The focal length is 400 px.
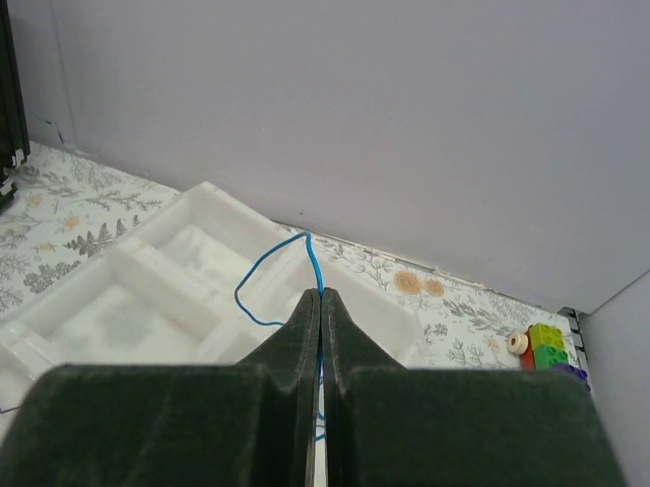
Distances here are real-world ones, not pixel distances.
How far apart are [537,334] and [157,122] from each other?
0.552 meters

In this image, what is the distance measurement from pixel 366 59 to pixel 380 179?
15.0 cm

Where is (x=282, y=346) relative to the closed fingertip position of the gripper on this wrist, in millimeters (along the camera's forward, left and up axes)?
(-58, 8, -3)

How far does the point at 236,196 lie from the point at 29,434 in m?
0.560

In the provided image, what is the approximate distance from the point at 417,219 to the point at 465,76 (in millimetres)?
199

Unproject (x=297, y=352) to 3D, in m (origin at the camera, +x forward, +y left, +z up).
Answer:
(0.086, 0.006, -0.023)

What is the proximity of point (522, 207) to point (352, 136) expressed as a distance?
0.231 m

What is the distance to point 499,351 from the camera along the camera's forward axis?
517 mm

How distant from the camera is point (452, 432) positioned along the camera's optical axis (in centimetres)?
3.1

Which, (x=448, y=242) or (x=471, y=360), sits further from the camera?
(x=448, y=242)

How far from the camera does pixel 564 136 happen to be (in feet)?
1.384

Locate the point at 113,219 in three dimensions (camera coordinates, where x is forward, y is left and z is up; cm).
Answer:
(50.1, 26.8, 3.6)

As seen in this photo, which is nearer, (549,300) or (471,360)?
(471,360)

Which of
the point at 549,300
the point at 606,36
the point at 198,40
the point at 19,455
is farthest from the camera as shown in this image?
the point at 549,300

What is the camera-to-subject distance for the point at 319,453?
0.316ft

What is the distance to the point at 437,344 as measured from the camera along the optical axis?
1.643 ft

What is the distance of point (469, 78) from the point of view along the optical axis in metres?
0.400

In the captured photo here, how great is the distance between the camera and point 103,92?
0.494m

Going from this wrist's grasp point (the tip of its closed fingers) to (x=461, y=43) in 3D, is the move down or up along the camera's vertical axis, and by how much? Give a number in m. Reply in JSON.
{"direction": "up", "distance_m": 0.215}

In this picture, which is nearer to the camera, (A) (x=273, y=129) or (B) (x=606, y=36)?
(B) (x=606, y=36)

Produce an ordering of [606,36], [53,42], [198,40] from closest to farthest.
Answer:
[606,36] → [198,40] → [53,42]

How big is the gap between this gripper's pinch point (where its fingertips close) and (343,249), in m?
0.419

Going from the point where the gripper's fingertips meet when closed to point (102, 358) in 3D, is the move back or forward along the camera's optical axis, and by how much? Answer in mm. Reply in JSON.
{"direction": "forward", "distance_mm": 240}

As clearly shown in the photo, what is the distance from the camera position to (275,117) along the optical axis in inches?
18.71

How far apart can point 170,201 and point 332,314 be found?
435 millimetres

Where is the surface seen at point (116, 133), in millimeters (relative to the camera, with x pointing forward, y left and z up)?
(534, 282, 155)

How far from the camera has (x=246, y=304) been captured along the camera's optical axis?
38.2cm
